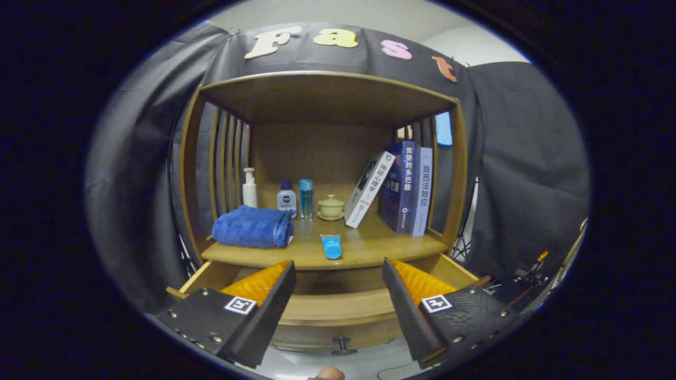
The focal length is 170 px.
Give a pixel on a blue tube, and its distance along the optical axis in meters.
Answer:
(331,246), 0.293 meters

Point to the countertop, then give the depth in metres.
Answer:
(370, 248), 0.342 metres

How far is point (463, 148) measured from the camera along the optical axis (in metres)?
0.280

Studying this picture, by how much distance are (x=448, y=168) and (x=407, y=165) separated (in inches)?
20.82

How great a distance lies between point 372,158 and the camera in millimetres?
588

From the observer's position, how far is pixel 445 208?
2.660ft

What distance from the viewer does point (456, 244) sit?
1032mm

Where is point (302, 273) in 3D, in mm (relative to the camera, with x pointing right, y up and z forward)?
(-98, -220, 388)

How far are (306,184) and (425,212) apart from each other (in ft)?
1.118

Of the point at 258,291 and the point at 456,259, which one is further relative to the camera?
the point at 456,259

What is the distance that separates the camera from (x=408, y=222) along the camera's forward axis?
0.417 metres

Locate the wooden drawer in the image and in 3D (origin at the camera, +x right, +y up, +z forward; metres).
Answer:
(338, 309), at (-0.007, -0.254, 0.272)

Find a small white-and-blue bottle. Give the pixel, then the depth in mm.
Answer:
(286, 198), 520 mm

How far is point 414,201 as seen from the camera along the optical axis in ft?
1.304

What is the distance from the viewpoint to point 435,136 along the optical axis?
0.377 m

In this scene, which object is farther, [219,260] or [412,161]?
[412,161]

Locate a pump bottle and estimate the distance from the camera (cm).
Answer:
[249, 188], 46.5 cm

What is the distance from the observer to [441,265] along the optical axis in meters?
0.303

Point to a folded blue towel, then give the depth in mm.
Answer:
[253,227], 307 mm

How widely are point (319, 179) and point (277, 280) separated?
1.687 ft

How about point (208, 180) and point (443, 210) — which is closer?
point (208, 180)

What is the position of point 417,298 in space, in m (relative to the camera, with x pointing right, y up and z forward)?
(0.044, -0.068, 0.077)

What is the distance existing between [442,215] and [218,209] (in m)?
0.965
